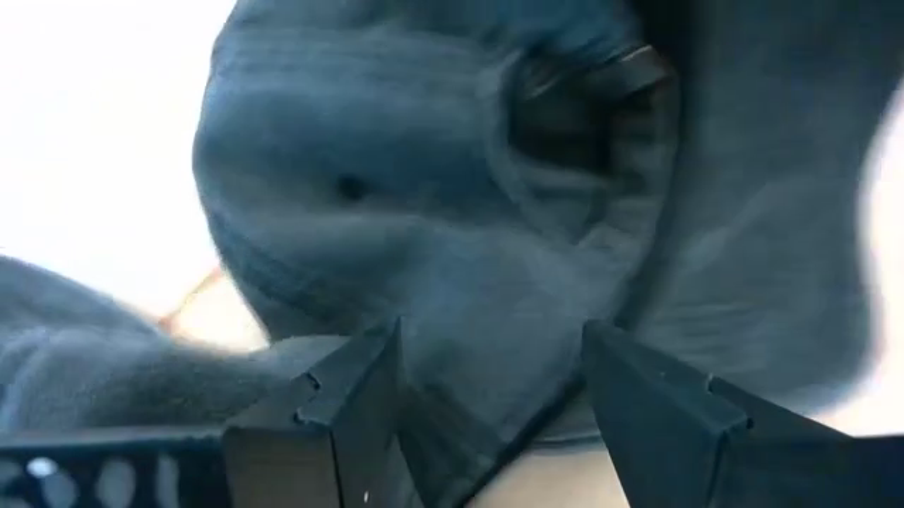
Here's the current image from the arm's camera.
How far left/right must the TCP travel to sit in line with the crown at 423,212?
2.1 centimetres to the left

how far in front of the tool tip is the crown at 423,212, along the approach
5.0 centimetres

